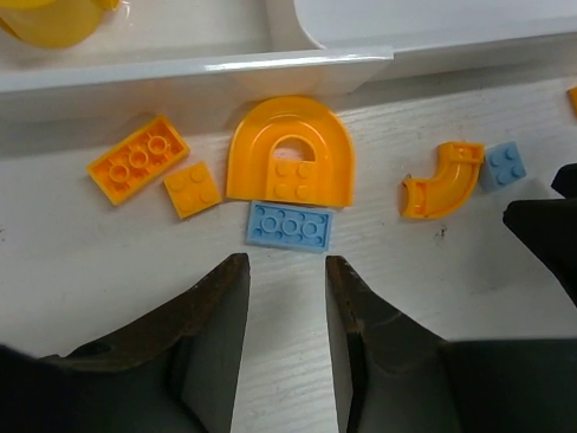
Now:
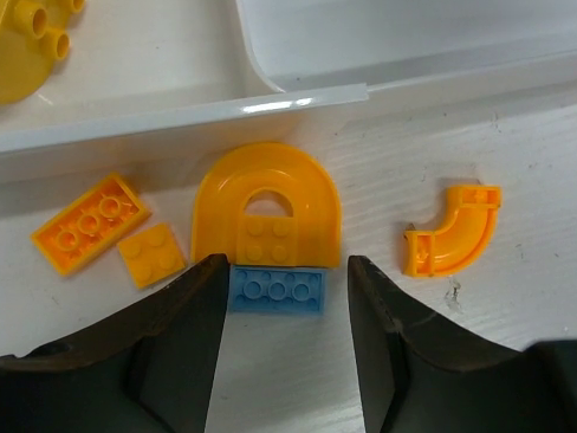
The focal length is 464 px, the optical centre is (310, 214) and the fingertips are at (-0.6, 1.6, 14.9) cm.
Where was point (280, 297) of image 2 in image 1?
[292, 233]
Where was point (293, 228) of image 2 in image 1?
[314, 171]
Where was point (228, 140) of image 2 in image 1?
[263, 90]
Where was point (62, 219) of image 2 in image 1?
[115, 153]
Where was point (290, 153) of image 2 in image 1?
[314, 106]
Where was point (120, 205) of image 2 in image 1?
[166, 143]
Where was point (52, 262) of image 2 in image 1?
[105, 191]
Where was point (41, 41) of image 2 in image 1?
out of view
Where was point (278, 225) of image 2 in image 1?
[302, 167]
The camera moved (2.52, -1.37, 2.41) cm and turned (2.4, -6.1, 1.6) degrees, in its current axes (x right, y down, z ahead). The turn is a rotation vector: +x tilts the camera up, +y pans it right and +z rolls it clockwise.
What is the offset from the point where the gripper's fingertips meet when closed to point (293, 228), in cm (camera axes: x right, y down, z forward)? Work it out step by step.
Match in image 1: (314, 171)
Lens distortion: small
Without the rotation = (314, 171) rotated by (-2.4, 6.1, -1.6) degrees = (363, 190)
Disparity in x = 363 - 293 = 70 px
Pixels from centre = 363 - 310 = 53 px
Depth = (focal length * move right - pixels from centre * move ahead) / disparity = (464 * 2.52 - 53 * 2.41) / 70 = (1169.28 - 127.73) / 70 = 1041.55 / 70 = 14.9 cm
Right of the camera = (x - centre x) * depth / focal length = (293 - 310) * 14.9 / 464 = -0.5 cm
Down from the camera = (y - centre y) * depth / focal length = (228 - 214) * 14.9 / 464 = 0.4 cm
Offset = (right, down, depth) - fingertips = (-0.5, 0.4, 14.9) - (-0.6, 1.6, 14.9) = (0.1, -1.2, 0.0) cm
Between the fingers? maybe
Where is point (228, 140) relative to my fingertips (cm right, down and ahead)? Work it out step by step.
Match in image 1: (263, 90)
Lens distortion: small
Without the rotation = (263, 90) rotated by (-2.4, 6.1, -1.6) degrees = (310, 112)
Disparity in x = 310 - 228 = 82 px
Pixels from centre = 310 - 310 = 0 px
Depth = (focal length * move right - pixels from centre * move ahead) / disparity = (464 * 2.52 - 0 * 2.41) / 82 = (1169.28 - 0) / 82 = 1169.28 / 82 = 14.3 cm
Right of the camera = (x - centre x) * depth / focal length = (228 - 310) * 14.3 / 464 = -2.5 cm
Down from the camera = (y - centre y) * depth / focal length = (140 - 214) * 14.3 / 464 = -2.3 cm
Offset = (right, down, depth) - fingertips = (-2.5, -2.3, 14.3) - (-0.6, 1.6, 14.9) = (-1.9, -3.9, -0.6) cm
Between the fingers? no
